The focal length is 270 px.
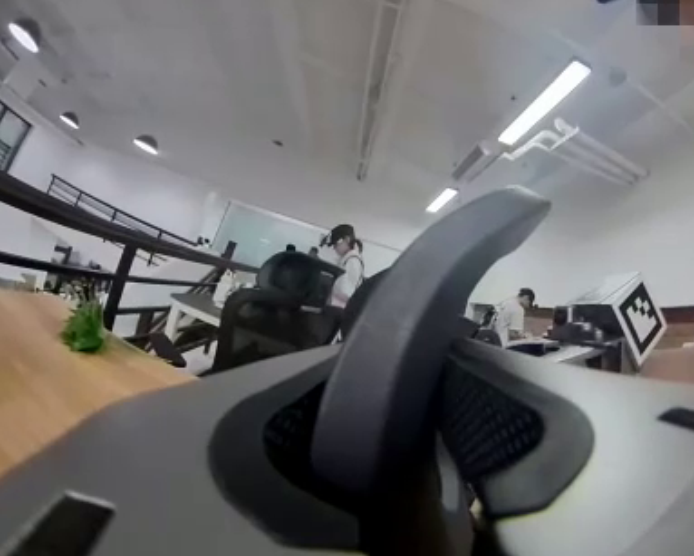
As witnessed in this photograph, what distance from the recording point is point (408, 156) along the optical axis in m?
3.95

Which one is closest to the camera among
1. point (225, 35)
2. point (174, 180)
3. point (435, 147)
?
point (225, 35)

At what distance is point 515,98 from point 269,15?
2797 mm

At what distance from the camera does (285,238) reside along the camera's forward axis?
207.87 inches

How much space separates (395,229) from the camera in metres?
5.40

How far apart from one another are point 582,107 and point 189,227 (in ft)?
21.01

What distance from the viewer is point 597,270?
225.8 cm

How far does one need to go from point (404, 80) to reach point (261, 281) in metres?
2.70

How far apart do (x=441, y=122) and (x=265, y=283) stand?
3.15m

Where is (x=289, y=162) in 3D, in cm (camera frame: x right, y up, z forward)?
(-120.8, 225.7, 509.1)

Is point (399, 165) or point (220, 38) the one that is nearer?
point (220, 38)

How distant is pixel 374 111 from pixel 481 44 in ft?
5.37

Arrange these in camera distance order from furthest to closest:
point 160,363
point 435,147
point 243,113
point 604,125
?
point 243,113 > point 435,147 > point 604,125 > point 160,363

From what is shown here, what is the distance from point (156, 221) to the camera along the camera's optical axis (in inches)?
196.22

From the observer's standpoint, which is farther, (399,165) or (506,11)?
(399,165)

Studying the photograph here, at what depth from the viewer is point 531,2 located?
1.05 m

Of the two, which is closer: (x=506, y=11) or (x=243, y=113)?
(x=506, y=11)

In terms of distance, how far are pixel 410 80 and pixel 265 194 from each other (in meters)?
3.63

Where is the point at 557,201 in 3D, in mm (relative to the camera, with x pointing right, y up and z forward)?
(2874, 918, 2993)

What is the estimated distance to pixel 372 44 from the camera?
6.391ft

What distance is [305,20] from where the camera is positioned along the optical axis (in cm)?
199.7

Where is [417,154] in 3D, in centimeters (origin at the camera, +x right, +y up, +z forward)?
(108.5, 189.3, 382.9)

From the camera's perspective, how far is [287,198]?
204.56 inches
